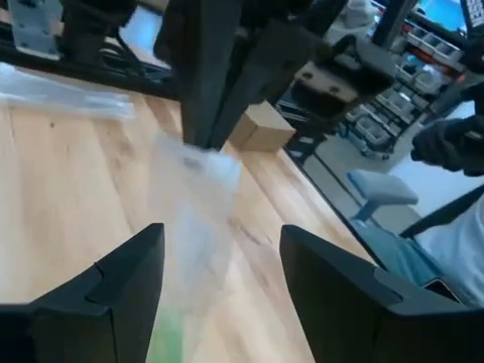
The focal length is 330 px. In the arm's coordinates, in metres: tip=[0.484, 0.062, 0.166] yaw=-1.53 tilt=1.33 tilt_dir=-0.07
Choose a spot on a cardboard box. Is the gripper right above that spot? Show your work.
Cardboard box: at (264, 131)
Where the gripper would land: below the picture
Offset right in the picture ≈ 0.151 m
Offset up in the picture ≈ 0.400 m
Picture right, in the arm's axes = (cos(yaw), sin(yaw)) = (cos(-1.53), sin(-1.53)) = (0.041, -0.999)
Picture up, in the arm's axes = (-sin(yaw), cos(yaw)) = (0.999, 0.041)
Move = offset right × picture right + offset up × picture up = 0.151 × (0.041, -0.999) + 0.400 × (0.999, 0.041) = (0.406, -0.134) m
Target = tip + move = (0.484, 0.062) + (0.406, -0.134) = (0.890, -0.072) m
Distance to move = √(0.406² + (-0.134)²) = 0.428 m
Lined up (within 0.02 m)? 0.428 ≥ 0.02, so no
